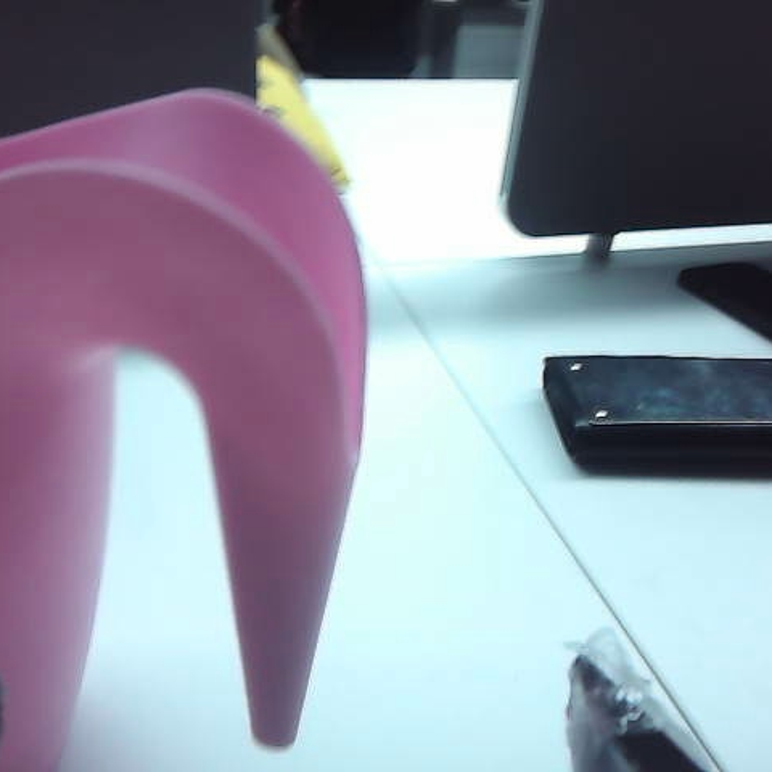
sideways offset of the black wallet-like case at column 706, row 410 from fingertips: right 19.4cm
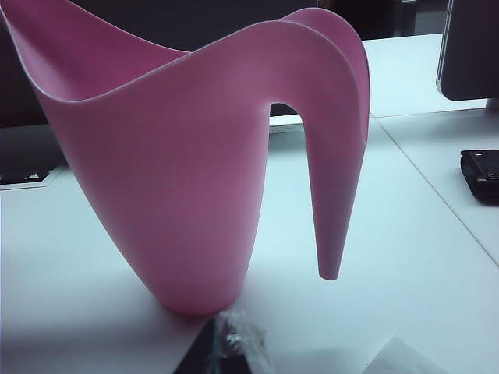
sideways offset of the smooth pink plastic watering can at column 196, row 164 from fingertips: left 2.4cm
